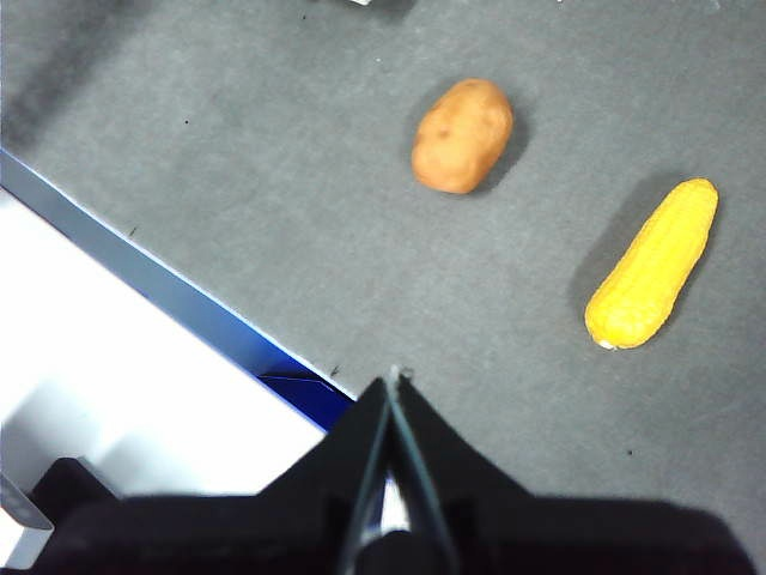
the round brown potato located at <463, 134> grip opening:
63 mm.
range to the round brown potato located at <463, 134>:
378 mm.
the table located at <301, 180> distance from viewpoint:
452 mm.
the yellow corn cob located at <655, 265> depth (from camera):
343 mm.
